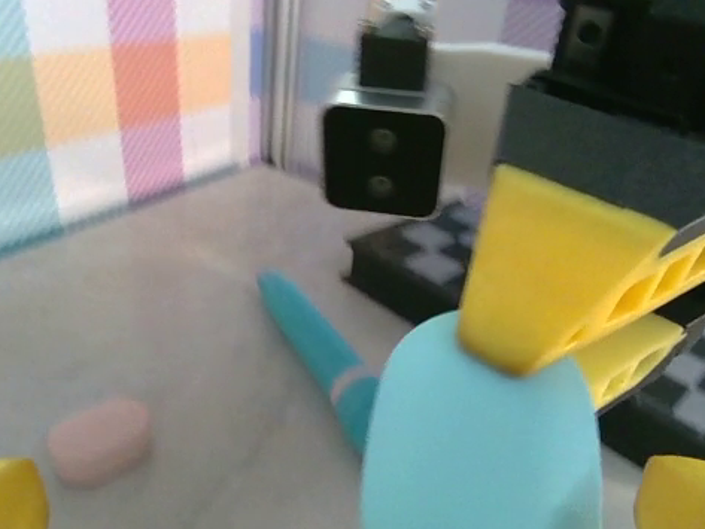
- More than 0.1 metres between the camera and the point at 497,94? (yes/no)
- Yes
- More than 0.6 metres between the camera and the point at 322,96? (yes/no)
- Yes
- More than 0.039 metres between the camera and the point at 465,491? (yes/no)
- Yes
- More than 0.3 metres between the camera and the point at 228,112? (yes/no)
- Yes
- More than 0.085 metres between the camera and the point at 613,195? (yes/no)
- Yes
